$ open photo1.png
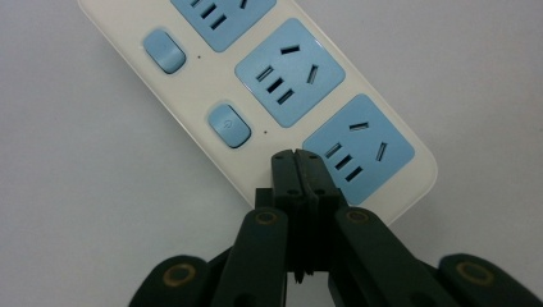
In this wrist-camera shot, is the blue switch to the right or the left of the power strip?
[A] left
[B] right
[A]

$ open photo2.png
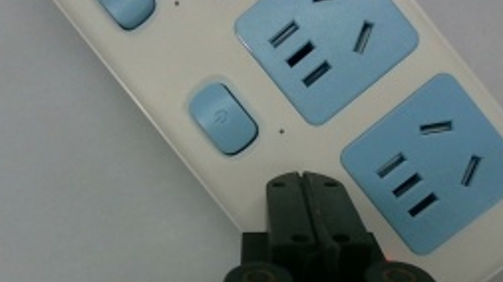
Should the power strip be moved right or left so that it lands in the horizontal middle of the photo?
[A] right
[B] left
[A]

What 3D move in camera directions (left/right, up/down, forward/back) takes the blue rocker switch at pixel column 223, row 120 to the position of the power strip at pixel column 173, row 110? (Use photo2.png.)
1.3 centimeters to the left, 0.3 centimeters up, 0.3 centimeters forward

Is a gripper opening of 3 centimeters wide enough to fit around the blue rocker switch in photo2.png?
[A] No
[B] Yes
[B]

